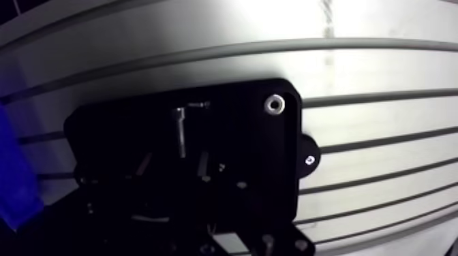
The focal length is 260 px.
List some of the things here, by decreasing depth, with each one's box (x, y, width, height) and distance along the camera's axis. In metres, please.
- blue object: [0, 107, 44, 122]; 0.210 m
- metal bolt: [264, 94, 21, 22]; 0.207 m
- metal bolt: [174, 108, 12, 50]; 0.196 m

